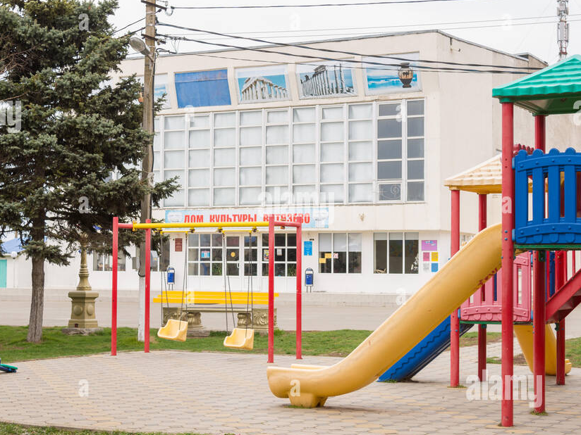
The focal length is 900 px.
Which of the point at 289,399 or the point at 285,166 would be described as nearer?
the point at 289,399

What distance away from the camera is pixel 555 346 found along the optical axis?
13635 mm

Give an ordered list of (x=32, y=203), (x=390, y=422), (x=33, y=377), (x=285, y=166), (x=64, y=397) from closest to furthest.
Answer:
(x=390, y=422), (x=64, y=397), (x=33, y=377), (x=32, y=203), (x=285, y=166)

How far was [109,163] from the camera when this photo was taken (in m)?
19.8

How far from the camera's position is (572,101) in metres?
10.1

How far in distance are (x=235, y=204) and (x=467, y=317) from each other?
3109 cm

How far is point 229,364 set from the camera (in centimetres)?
1594

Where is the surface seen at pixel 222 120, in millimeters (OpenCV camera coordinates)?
(-3277, -4702, 43457)

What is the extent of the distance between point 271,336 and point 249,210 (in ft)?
87.0

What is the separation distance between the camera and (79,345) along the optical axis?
1922cm

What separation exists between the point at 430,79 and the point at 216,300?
65.8 feet

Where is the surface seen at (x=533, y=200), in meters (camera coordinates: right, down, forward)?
(2.55, -0.17, 9.44)

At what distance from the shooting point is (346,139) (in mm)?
40486

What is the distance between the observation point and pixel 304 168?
41.7 m

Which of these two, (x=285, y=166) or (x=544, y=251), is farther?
(x=285, y=166)

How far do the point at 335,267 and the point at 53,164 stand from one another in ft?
76.5

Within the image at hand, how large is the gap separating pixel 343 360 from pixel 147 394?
286 centimetres

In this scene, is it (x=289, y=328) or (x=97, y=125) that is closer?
(x=97, y=125)

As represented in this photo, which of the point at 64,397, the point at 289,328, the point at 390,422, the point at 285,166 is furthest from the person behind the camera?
the point at 285,166

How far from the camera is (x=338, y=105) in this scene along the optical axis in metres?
40.7

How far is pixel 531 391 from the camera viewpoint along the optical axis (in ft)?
38.9

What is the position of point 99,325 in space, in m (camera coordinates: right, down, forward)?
(-5.24, 2.97, 24.67)

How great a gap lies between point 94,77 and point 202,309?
6161 mm
